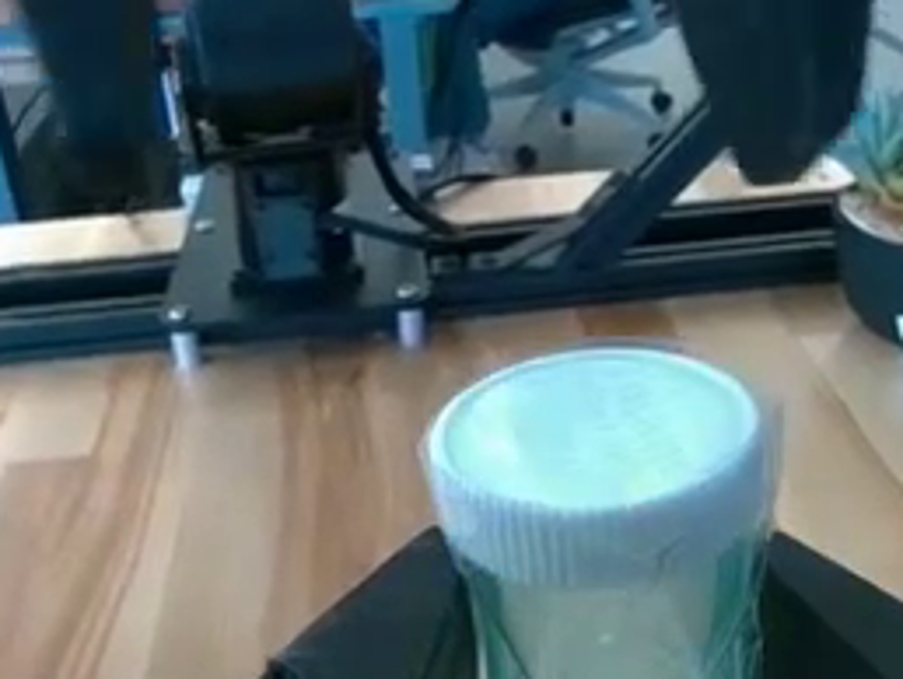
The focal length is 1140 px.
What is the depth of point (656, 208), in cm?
54.6
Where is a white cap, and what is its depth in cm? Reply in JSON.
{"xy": [596, 453], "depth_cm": 9.4}
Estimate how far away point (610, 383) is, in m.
0.10
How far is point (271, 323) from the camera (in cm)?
53.0
